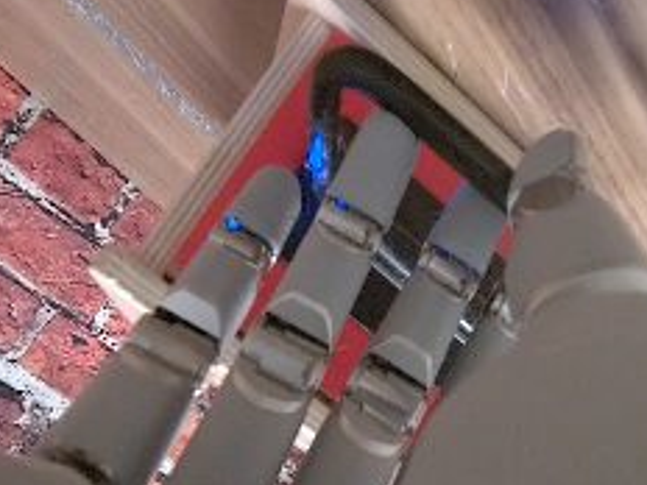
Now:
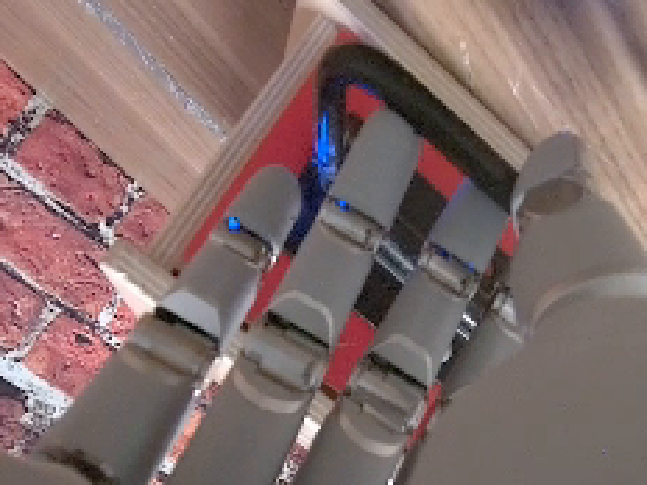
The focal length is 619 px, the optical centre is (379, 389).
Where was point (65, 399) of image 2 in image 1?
[63, 401]
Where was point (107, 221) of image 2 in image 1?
[102, 222]
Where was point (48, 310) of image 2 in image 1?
[45, 311]
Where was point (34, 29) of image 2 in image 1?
[27, 30]
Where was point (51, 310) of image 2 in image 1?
[47, 311]
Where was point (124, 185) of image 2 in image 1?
[119, 185]
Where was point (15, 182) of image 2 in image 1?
[10, 184]
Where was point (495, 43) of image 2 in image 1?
[481, 44]
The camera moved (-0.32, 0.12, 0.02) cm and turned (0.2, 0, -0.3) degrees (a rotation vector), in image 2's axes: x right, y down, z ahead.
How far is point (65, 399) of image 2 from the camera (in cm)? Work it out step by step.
In image 1: (63, 401)
Lens distortion: small
Without the rotation = (63, 401) rotated by (-0.2, 0, 0.3) degrees = (63, 402)
Parallax in y = 402 - 399 = 3 px, too small to triangulate
Depth by eye ≈ 58.3 cm
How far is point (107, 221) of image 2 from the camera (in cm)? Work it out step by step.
In image 1: (102, 222)
Lens distortion: small, but non-square pixels can throw off triangulation
Depth by eye ≈ 56.5 cm
